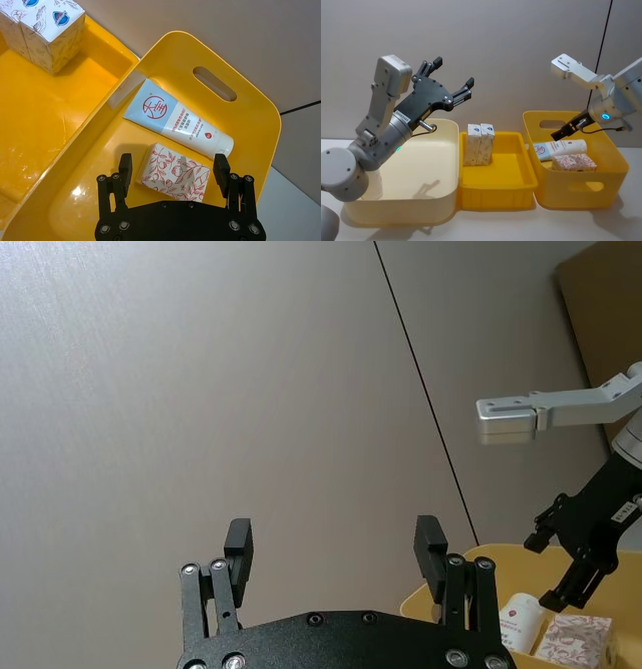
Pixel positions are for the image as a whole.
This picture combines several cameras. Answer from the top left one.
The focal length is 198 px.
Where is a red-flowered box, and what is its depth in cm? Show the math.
Location: (173, 173)
Edge pixels: (166, 194), (184, 156)
Apparent size = sqrt((184 - 166)^2 + (194 - 156)^2) = 42 px
True size ≈ 6.0 cm
Depth = focal length * true size / apparent size = 198 * 6.0 / 42 = 28.3 cm
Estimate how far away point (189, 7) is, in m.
0.228
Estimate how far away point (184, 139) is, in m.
0.308
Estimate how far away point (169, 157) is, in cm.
28.7
